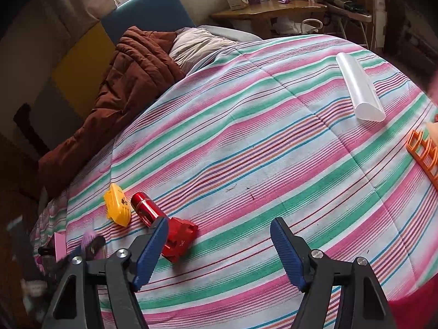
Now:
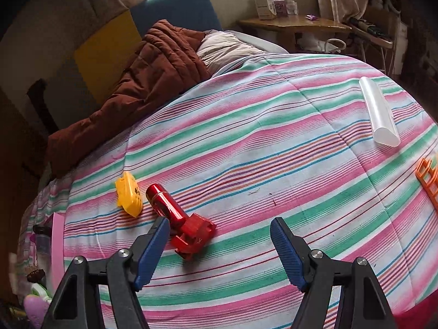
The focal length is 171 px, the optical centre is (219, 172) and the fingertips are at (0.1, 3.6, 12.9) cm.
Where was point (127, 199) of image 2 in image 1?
[115, 210]
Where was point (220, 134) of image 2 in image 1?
[195, 133]
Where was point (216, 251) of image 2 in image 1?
[200, 251]
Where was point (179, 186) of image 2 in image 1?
[161, 192]
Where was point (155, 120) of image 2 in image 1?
[134, 129]
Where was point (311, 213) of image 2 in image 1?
[291, 203]
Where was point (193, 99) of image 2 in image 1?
[168, 102]
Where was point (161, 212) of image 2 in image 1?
[146, 220]
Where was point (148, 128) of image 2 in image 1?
[129, 137]
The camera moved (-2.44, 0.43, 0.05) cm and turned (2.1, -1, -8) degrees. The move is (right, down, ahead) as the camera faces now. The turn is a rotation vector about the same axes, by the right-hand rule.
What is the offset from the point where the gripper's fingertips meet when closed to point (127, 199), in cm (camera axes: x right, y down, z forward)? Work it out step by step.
Match in image 1: (115, 210)
Lens distortion: too large to triangulate
Depth by eye ≈ 19.4 cm
Right of the camera ≈ -11.7 cm
Down from the camera ≈ 3.4 cm
From the fingertips = (right, down, depth) - fingertips = (-11.7, 3.4, 19.4) - (0.1, 3.6, 12.9) = (-11.8, -0.2, 6.5) cm
Would the fingertips close on that exact spot? no
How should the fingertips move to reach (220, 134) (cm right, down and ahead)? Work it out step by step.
Match in image 1: (195, 133)
Lens distortion: small
Without the rotation = (195, 133) rotated by (-2.1, 1, 8) degrees = (203, 137)
Parallax in x = 203 - 220 = -17 px
Pixels from centre = 203 - 219 = -16 px
Depth = (focal length · move right - pixels from centre · move ahead) / parallax = (171 · (-2.44) - (-16) · 0.05) / (-17) = (-417.24 - (-0.8)) / (-17) = -416.44 / (-17) = 24.5 cm
Right of the camera ≈ 0.2 cm
Down from the camera ≈ -5.6 cm
From the fingertips = (right, down, depth) - fingertips = (0.2, -5.6, 24.5) - (0.1, 3.6, 12.9) = (0.1, -9.2, 11.6) cm
Would the fingertips close on that exact spot? no
